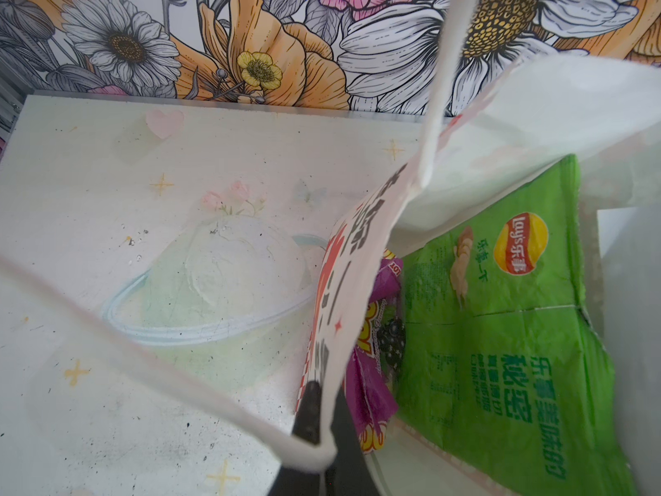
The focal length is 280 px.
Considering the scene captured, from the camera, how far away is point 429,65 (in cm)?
38.0

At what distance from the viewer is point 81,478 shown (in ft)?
0.89

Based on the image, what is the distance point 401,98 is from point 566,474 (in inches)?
17.12

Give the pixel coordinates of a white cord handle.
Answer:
(175, 380)

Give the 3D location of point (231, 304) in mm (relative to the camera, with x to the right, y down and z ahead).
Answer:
(-119, 61, 330)

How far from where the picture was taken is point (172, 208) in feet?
1.16

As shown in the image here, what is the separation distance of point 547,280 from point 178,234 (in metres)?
0.36

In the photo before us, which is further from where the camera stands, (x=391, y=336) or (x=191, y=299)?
(x=191, y=299)

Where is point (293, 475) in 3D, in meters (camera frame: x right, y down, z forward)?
(-0.008, 0.046, 0.062)

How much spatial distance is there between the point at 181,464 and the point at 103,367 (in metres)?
0.13

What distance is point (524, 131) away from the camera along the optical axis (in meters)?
0.14

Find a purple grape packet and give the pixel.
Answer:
(370, 373)

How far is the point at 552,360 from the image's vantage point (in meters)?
0.15

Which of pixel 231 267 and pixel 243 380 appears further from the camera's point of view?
pixel 231 267

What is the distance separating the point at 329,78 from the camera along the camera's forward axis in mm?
395

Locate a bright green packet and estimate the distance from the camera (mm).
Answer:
[507,321], 174 mm

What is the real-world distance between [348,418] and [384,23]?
389mm

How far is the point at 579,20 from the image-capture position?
0.33m

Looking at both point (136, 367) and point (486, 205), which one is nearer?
point (486, 205)

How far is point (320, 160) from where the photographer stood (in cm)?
39.9
